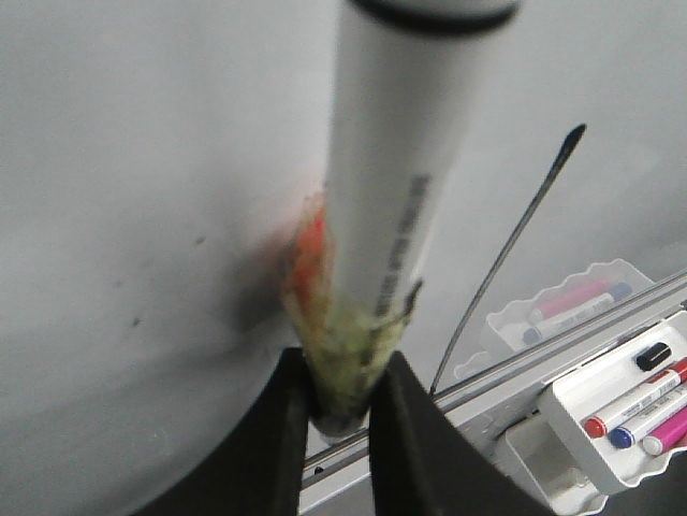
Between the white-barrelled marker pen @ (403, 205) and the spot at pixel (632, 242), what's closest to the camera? white-barrelled marker pen @ (403, 205)
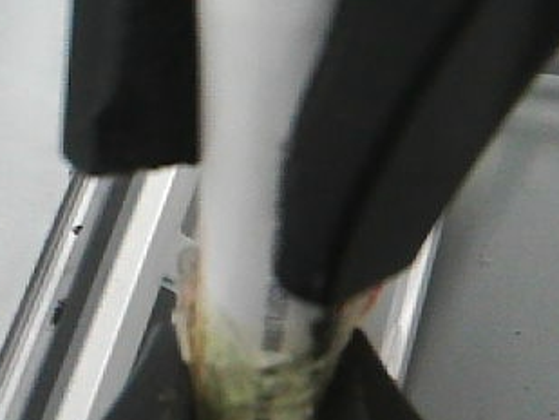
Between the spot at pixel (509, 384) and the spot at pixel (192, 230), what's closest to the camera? spot at pixel (192, 230)
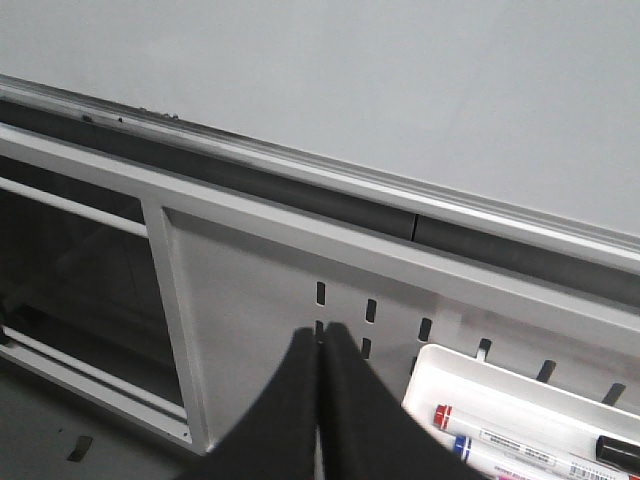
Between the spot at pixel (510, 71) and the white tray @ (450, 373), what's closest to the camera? spot at pixel (510, 71)
